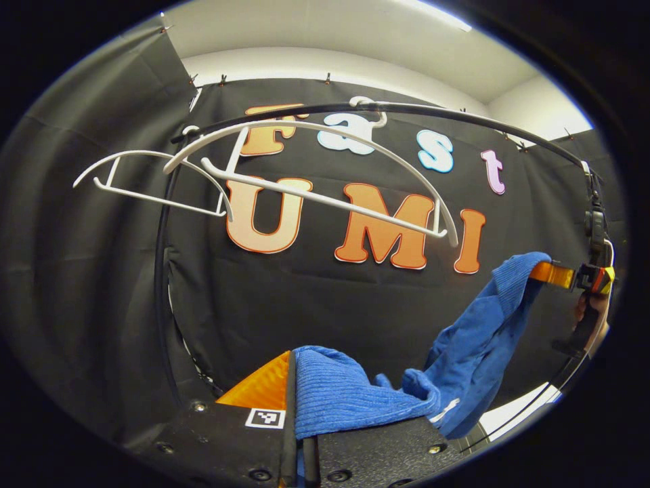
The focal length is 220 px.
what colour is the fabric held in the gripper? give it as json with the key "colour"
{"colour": "blue"}
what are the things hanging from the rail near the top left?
white clothes hangers
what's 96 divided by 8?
12
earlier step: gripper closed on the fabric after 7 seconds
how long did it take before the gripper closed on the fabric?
7 seconds
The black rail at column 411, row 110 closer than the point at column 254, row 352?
yes
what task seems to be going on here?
it looks like a piece of cloth or clothing is being handled near a rack, maybe to hang it up.
